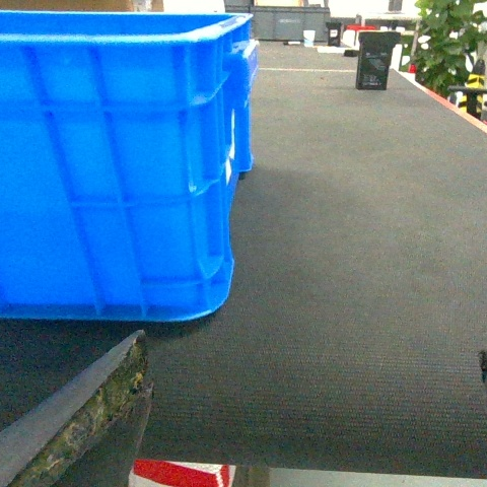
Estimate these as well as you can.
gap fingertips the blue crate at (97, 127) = 16.1 centimetres
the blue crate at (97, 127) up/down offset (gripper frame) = 2.3 centimetres up
